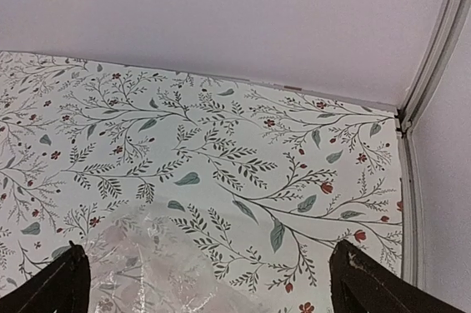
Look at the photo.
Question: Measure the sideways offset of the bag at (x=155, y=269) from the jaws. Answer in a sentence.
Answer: Relative to the jaws, the side-to-side position of the bag at (x=155, y=269) is 55 millimeters left.

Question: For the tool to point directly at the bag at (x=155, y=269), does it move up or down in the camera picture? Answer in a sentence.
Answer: From the wrist cam's viewpoint, getting the tool on the bag at (x=155, y=269) means going down.

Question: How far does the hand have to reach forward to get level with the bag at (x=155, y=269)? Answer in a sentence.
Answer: The remaining forward travel before the fingers are even with the bag at (x=155, y=269) is 116 millimeters.

